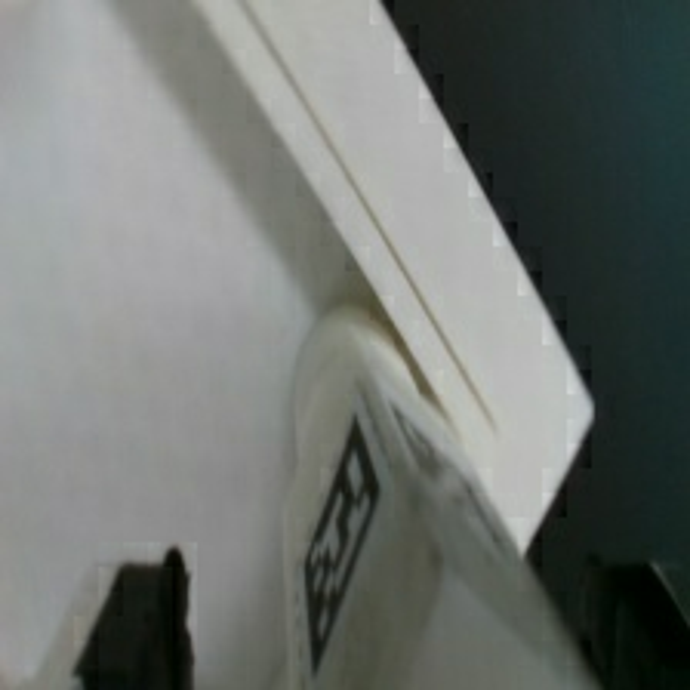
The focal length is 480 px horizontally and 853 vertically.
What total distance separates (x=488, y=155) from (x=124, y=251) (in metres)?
0.11

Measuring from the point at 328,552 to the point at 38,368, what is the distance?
95mm

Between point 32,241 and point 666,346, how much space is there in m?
0.20

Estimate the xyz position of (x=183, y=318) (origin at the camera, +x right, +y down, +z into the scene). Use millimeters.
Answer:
(-47, -3, 138)

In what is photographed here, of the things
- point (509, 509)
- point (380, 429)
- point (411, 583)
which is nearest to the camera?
point (411, 583)

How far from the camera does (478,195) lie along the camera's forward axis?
0.398 ft

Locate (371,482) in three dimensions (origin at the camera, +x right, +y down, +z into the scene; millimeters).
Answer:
(4, 13, 82)

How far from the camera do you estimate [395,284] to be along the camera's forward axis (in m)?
0.12

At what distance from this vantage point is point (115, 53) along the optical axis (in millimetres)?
126

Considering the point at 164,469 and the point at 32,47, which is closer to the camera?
the point at 32,47

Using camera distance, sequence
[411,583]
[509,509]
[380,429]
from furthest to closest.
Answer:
[509,509], [380,429], [411,583]

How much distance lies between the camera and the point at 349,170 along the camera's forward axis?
4.53 inches

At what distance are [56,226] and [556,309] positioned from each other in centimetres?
14.9

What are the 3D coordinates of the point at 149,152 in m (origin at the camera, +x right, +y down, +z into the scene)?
(-0.054, -0.028, 0.130)

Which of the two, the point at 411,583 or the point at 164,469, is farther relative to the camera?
the point at 164,469

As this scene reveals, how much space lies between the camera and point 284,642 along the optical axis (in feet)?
0.52

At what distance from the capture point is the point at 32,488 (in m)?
0.14

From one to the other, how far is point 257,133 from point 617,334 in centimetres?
12.4

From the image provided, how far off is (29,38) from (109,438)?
6.2cm

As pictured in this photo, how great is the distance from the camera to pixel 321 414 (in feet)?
0.37

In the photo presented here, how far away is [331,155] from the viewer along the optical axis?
11.4 cm

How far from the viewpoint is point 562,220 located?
156 mm

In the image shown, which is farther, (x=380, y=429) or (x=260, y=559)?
(x=260, y=559)
